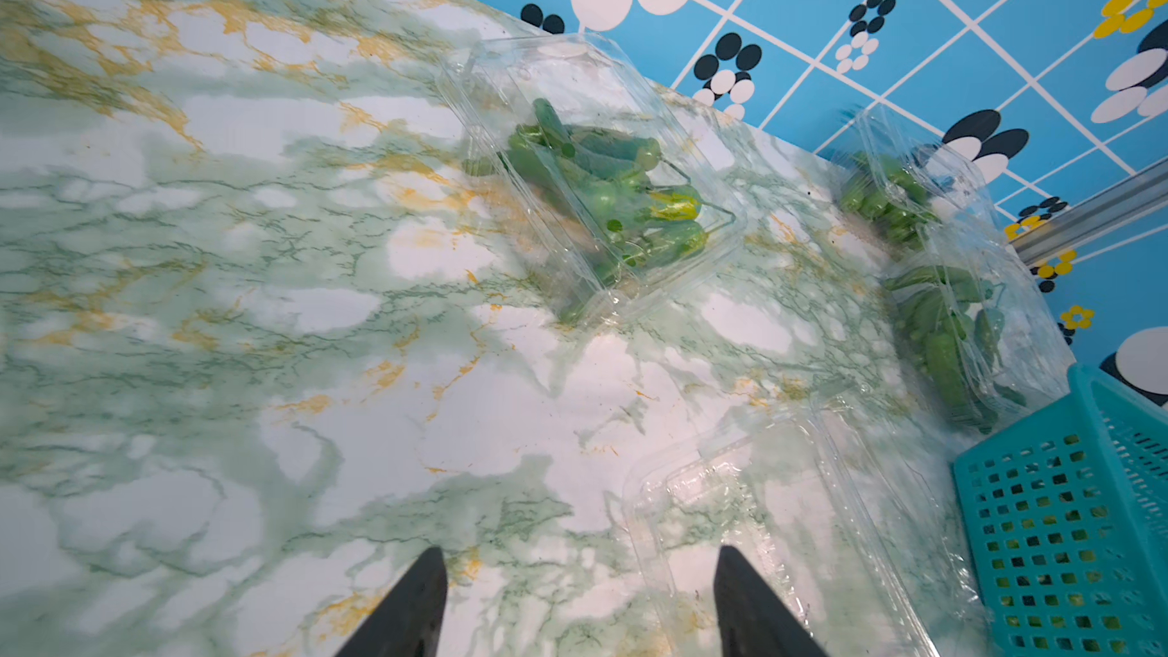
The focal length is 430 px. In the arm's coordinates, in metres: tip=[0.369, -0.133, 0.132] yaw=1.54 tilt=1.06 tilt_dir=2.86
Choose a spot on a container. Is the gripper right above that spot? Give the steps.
Container: at (609, 200)
Spot straight below the gripper: (460, 584)
Gap right in the image ≈ 0.050 m
Gap up in the image ≈ 0.178 m
Image right, in the arm's axes = (cos(yaw), sin(yaw)) = (cos(1.54), sin(1.54)) = (0.031, 1.000)
Image up, in the arm's axes = (-sin(yaw), cos(yaw)) = (-1.000, 0.031)
Move = gap right × image right + gap up × image up = 0.050 × (0.031, 1.000) + 0.178 × (-1.000, 0.031) = (-0.176, 0.056) m
Target = tip + move = (0.369, -0.133) + (-0.176, 0.056) = (0.193, -0.077) m
Length of the move = √((-0.176)² + 0.056²) = 0.185 m
Lined up (within 0.02 m)? 0.185 ≥ 0.02, so no
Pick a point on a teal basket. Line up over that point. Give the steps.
Teal basket: at (1063, 484)
Spot straight below the gripper: (460, 584)
Gap right in the image ≈ 0.364 m
Gap up in the image ≈ 0.052 m
Image right, in the arm's axes = (cos(yaw), sin(yaw)) = (cos(1.54), sin(1.54)) = (0.031, 1.000)
Image up, in the arm's axes = (-sin(yaw), cos(yaw)) = (-1.000, 0.031)
Move = gap right × image right + gap up × image up = 0.364 × (0.031, 1.000) + 0.052 × (-1.000, 0.031) = (-0.041, 0.366) m
Target = tip + move = (0.369, -0.133) + (-0.041, 0.366) = (0.328, 0.233) m
Length of the move = √((-0.041)² + 0.366²) = 0.368 m
Lined up before moving (within 0.02 m)? 0.368 ≥ 0.02, so no
